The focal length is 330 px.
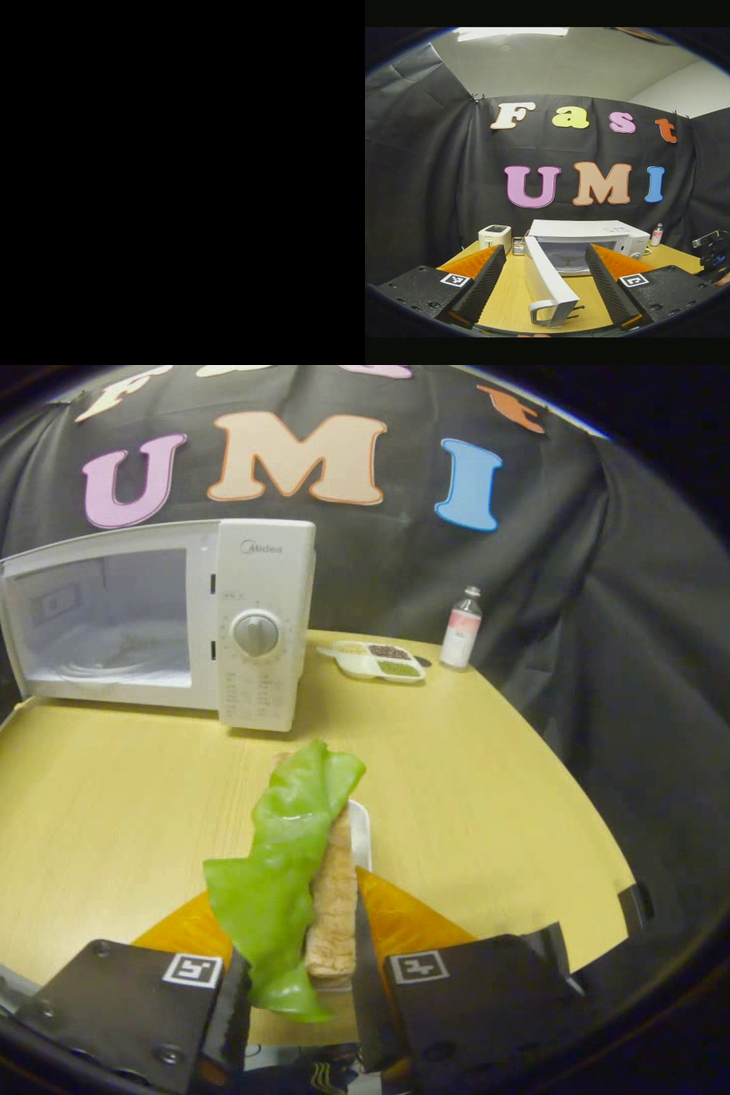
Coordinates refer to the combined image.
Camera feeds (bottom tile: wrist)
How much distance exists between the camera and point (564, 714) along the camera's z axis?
32.29 inches

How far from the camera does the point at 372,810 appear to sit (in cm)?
28.3

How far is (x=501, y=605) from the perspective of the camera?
2.310 feet

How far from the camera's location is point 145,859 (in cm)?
18.2

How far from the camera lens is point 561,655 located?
785mm

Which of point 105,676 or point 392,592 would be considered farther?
point 392,592

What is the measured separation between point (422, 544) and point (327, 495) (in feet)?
0.749

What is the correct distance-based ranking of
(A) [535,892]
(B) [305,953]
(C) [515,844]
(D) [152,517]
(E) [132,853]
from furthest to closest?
(D) [152,517] → (C) [515,844] → (A) [535,892] → (E) [132,853] → (B) [305,953]

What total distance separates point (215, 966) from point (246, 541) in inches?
11.81

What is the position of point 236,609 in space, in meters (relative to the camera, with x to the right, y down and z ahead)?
(-0.109, -0.123, 0.251)

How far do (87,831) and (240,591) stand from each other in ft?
0.894

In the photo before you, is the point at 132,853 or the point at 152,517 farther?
the point at 152,517

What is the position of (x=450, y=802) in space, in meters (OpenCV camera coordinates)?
(0.089, 0.081, 0.311)

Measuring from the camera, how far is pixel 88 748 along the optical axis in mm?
253

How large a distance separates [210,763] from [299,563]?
228 mm

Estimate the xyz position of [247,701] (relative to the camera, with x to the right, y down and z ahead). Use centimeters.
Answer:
(-11.8, -3.4, 31.2)

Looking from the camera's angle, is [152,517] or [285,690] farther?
[152,517]

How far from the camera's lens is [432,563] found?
2.017ft

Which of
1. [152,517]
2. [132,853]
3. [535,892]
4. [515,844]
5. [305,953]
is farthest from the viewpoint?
[152,517]

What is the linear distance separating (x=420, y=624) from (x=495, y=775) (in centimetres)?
48.6

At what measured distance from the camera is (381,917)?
3.70 inches

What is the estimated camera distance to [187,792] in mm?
250

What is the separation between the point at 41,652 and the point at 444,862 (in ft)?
1.837
